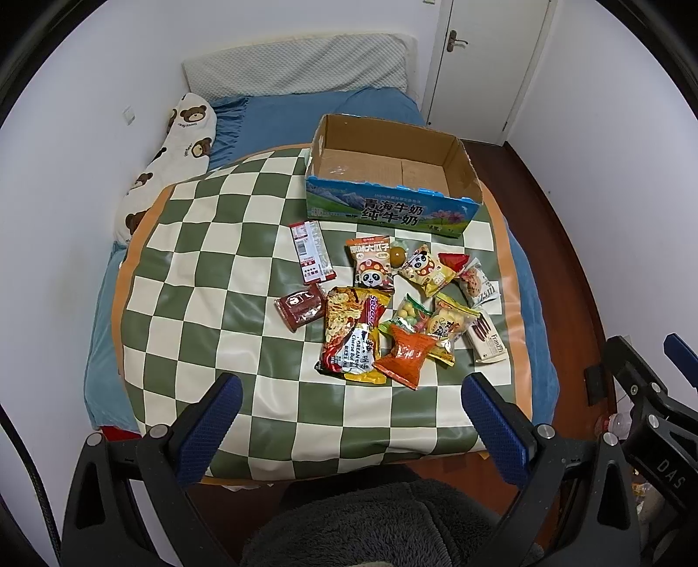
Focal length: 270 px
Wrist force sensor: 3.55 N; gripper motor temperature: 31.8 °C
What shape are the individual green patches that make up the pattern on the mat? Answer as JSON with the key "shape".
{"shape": "square"}
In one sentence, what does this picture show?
Assorted packaged snacks and an open cardboard box sit on a checkered mat spread over a bed, with gripper jaws in the foreground.
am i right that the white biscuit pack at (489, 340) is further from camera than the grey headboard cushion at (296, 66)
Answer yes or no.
no
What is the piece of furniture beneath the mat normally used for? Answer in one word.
Sleeping
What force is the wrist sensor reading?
3.55 N
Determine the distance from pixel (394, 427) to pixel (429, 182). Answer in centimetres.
roughly 55.0 cm
